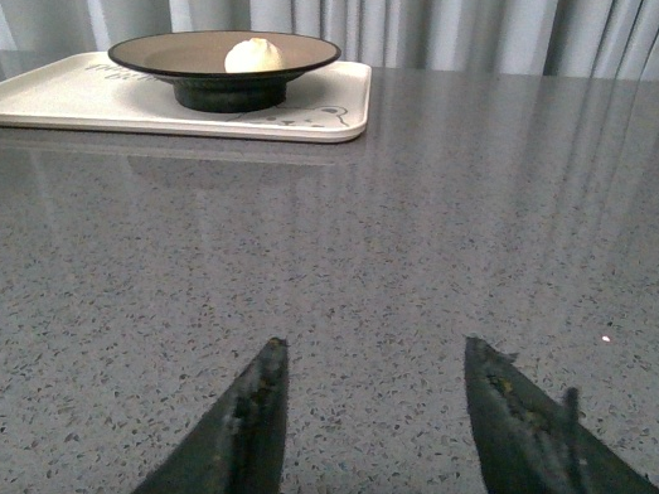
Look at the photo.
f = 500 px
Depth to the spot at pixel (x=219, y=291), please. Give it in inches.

Roughly 9.5 in.

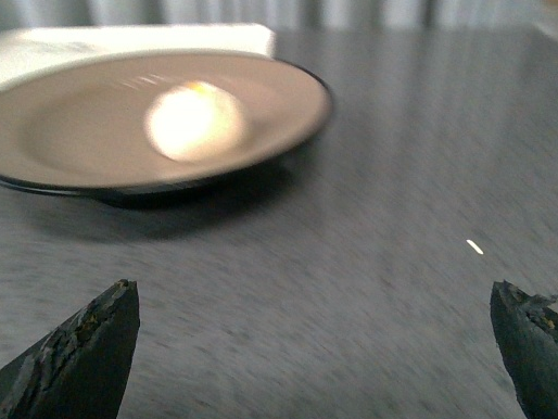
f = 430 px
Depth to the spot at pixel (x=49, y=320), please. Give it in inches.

Roughly 7.3 in.

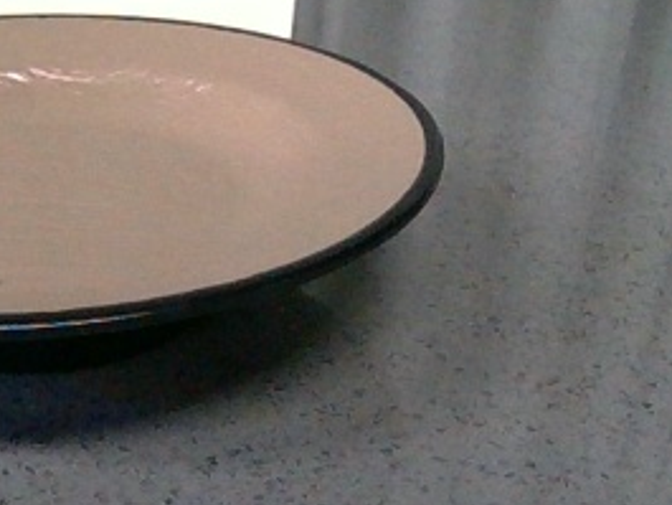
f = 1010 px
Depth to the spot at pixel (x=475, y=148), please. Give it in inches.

Roughly 16.8 in.

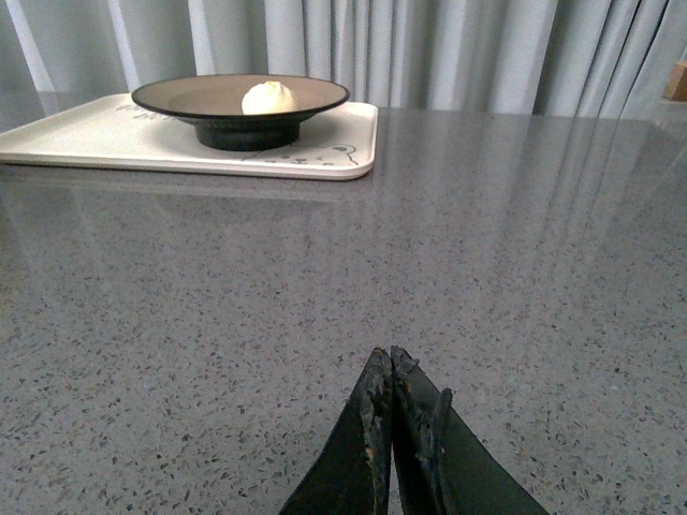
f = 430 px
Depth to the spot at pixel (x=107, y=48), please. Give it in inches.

Roughly 26.4 in.

